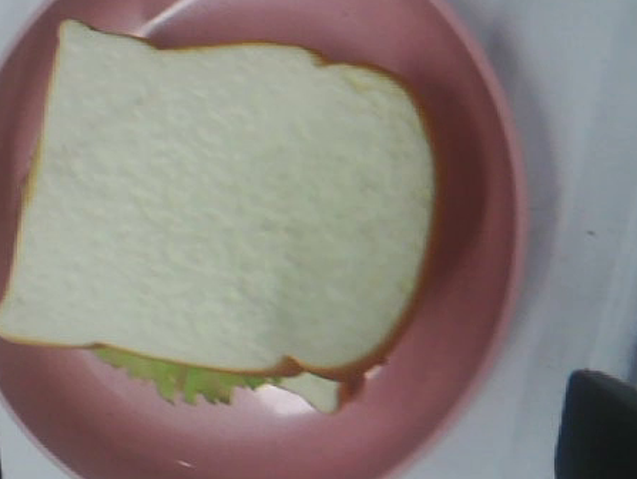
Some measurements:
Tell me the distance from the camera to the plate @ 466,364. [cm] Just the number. 22.6
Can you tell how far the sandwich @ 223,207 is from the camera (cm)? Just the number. 22.1
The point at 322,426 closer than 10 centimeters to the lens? no
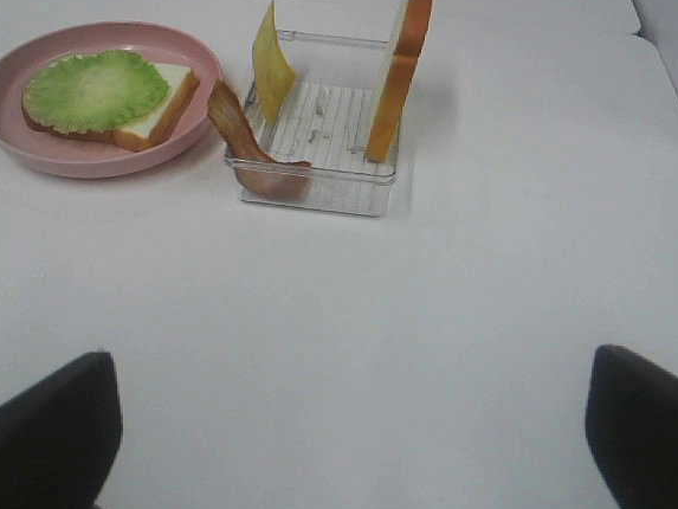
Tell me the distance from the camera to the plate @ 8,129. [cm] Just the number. 50.8
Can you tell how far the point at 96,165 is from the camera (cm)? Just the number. 46.8
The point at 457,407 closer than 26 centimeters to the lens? no
